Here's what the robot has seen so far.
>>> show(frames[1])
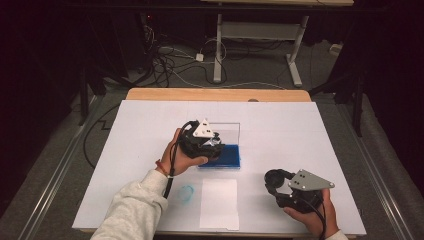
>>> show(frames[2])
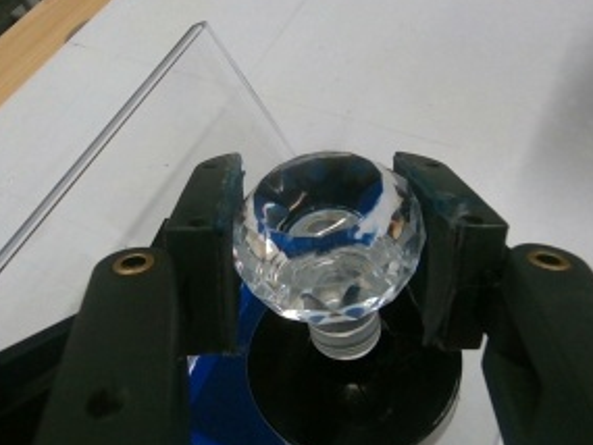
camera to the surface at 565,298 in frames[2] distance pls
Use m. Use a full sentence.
The z-distance from the camera to the surface at 565,298 in frames[2] is 0.068 m.
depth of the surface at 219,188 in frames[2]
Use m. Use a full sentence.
The surface at 219,188 in frames[2] has a depth from the camera of 0.096 m.
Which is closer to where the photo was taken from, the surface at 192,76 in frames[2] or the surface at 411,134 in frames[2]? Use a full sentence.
Out of the surface at 192,76 in frames[2] and the surface at 411,134 in frames[2], closest to the camera is the surface at 192,76 in frames[2].
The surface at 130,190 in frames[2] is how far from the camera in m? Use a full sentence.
From the lens, the surface at 130,190 in frames[2] is about 0.252 m away.
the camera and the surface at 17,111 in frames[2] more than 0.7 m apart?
Nope
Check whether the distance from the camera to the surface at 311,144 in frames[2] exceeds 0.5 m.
Nope
